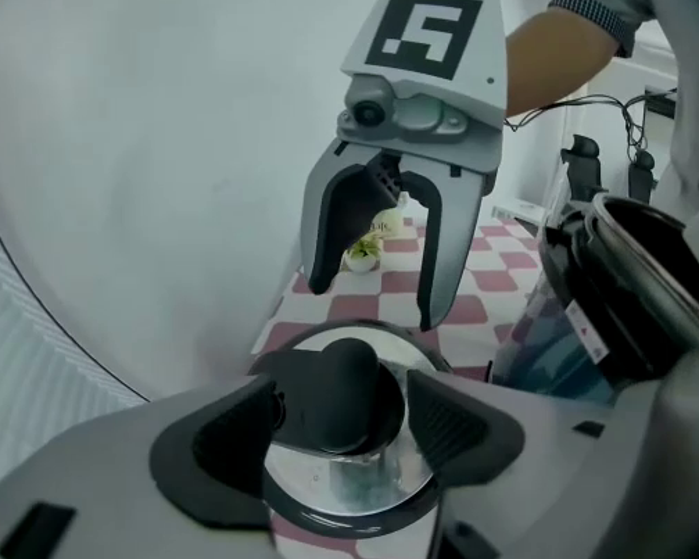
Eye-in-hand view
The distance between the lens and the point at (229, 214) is 0.474 meters.
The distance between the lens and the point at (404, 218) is 0.602 meters.
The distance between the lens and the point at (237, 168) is 0.432 meters.
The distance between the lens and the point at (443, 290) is 0.123 meters.
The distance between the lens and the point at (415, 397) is 0.088 meters.
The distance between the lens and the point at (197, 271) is 0.484 meters.
